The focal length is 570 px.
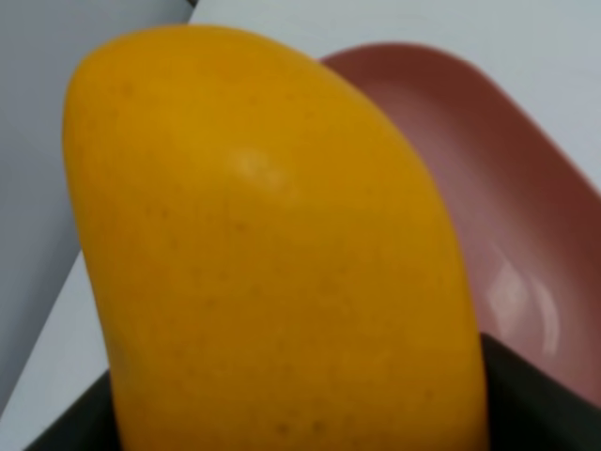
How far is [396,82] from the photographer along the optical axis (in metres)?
0.191

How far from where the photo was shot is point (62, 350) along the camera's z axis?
22.1cm

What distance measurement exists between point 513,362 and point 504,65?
0.136m

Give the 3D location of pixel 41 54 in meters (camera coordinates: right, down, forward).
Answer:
(-0.107, -0.070, 0.240)

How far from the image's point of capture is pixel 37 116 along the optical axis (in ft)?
0.801

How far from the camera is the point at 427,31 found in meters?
0.205

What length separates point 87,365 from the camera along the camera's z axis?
0.216 metres

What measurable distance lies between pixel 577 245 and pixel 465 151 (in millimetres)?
43

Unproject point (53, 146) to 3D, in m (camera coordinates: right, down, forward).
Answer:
(-0.107, -0.033, 0.251)

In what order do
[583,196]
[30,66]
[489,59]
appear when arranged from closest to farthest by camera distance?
[583,196]
[489,59]
[30,66]

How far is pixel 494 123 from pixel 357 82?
0.047 metres

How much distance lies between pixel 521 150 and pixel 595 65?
4.1 cm

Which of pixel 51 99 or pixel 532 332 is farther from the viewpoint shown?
pixel 51 99

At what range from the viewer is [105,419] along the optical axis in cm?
7.7

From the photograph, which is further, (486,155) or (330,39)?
(330,39)

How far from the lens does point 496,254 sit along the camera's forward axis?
17.3cm

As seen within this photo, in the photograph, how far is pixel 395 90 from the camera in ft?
0.630
